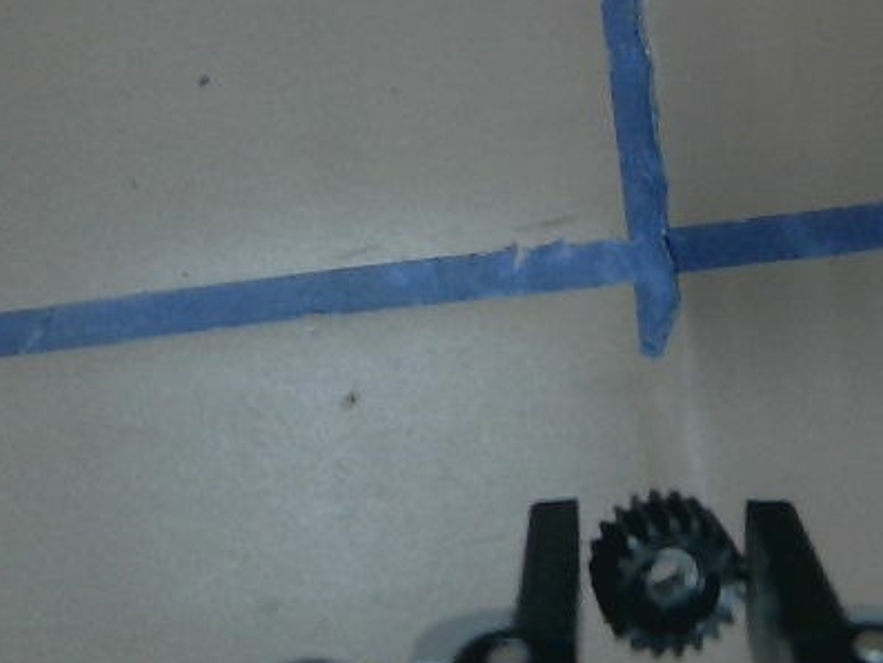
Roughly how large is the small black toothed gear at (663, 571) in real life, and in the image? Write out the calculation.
Physical size ≈ 2.2 cm
Endpoints: (621, 508), (707, 637)
Apparent size = √((707 - 621)² + (637 - 508)²) = 155 px
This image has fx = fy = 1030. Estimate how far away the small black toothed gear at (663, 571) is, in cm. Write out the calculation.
Distance = focal length · physical size / apparent size = 1030 · 2.2 / 155 = 14.6 cm
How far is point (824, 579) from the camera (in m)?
0.132
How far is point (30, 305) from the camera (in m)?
0.231
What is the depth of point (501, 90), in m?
0.222
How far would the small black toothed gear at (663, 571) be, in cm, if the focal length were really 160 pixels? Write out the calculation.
Distance = focal length · physical size / apparent size = 160 · 2.2 / 155 = 2.3 cm
